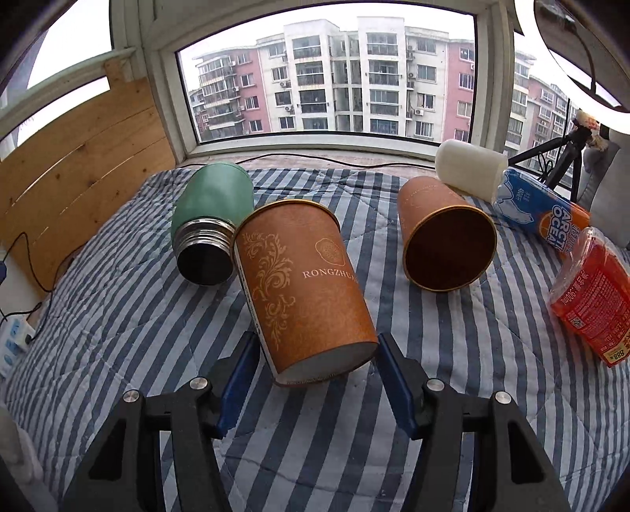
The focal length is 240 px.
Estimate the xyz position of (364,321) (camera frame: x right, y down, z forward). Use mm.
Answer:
(21, 21, 100)

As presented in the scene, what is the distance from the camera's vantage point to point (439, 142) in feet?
1.243

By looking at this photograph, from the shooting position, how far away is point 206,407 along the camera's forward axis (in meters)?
0.067

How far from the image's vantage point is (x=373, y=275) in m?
0.187

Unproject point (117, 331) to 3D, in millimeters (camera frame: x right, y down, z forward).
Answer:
(-186, 55, 166)

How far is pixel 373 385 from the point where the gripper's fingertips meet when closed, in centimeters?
4.5

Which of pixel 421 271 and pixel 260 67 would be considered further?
pixel 260 67

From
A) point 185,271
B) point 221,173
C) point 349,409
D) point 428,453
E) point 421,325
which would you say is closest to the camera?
point 428,453

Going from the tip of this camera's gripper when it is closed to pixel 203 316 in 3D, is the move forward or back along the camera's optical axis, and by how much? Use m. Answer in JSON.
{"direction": "forward", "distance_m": 0.047}

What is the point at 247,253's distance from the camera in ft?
0.388

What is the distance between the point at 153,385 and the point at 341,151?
43.9cm

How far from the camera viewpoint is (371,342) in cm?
9.5

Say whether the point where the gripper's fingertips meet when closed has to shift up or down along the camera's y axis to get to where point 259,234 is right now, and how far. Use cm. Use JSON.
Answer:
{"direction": "up", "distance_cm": 5.5}

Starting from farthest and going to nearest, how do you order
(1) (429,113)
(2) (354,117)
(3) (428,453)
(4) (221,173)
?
(2) (354,117)
(1) (429,113)
(4) (221,173)
(3) (428,453)

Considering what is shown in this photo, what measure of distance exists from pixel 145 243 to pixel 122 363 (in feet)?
0.544

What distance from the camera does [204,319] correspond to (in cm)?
17.4

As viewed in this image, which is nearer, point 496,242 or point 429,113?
point 496,242

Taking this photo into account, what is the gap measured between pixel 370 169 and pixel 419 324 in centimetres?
28.6

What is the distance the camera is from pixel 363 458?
10.1 centimetres

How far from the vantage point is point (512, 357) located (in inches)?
4.86

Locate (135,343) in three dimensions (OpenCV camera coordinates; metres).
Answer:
(-0.155, 0.060, 0.159)

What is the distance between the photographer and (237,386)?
83 mm

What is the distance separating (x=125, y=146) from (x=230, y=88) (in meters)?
0.270

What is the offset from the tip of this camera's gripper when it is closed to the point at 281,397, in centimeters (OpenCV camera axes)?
(-2.2, 3.8, 0.2)

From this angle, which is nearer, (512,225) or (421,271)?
(421,271)

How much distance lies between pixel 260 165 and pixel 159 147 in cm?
30.4

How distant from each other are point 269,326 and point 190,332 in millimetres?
105
